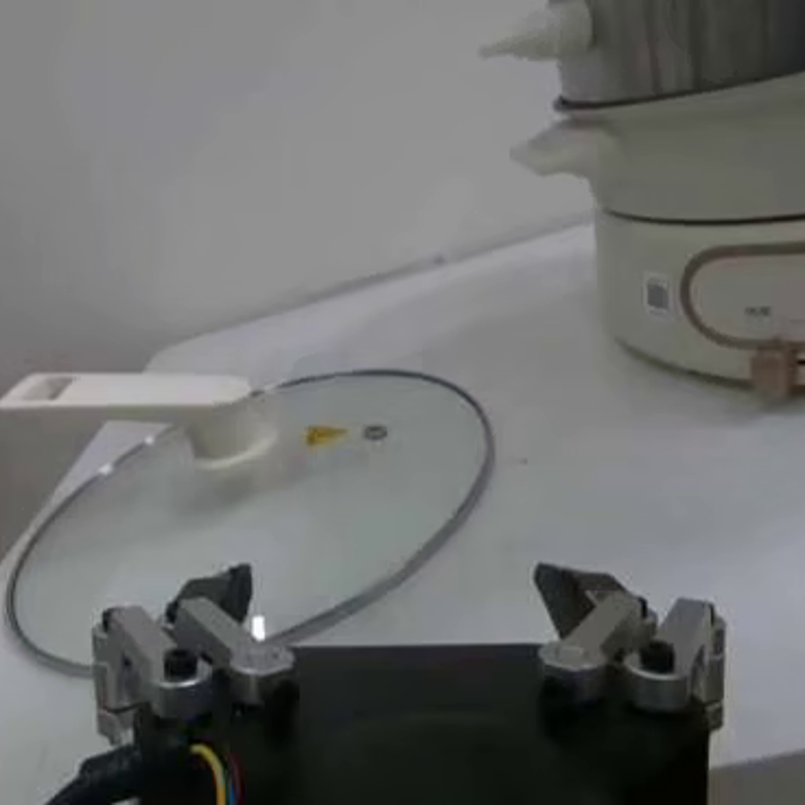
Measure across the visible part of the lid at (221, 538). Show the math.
Real size ≈ 27.5 cm
Edge pixels: (12, 623), (489, 432)
Size in pixels = sqrt((489 - 12)^2 + (623 - 432)^2) = 514 px
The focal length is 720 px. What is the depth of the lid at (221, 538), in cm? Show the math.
Distance from the camera = focal length * real size / size in pixels = 720 * 27.5 / 514 = 38.5 cm
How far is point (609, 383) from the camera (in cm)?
42.1
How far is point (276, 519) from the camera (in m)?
0.391
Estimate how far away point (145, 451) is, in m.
0.539
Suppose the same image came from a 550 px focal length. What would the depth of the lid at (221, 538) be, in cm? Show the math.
Distance from the camera = focal length * real size / size in pixels = 550 * 27.5 / 514 = 29.4 cm
